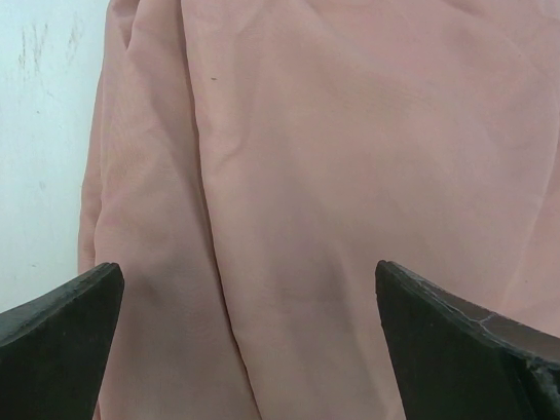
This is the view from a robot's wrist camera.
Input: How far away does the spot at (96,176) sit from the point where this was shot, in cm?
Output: About 19 cm
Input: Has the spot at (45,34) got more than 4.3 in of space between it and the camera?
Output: Yes
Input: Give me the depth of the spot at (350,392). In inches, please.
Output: About 6 in
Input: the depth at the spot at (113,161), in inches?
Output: About 7 in
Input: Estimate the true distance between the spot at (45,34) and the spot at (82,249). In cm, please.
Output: About 12 cm
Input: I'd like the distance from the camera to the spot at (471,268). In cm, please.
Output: About 19 cm
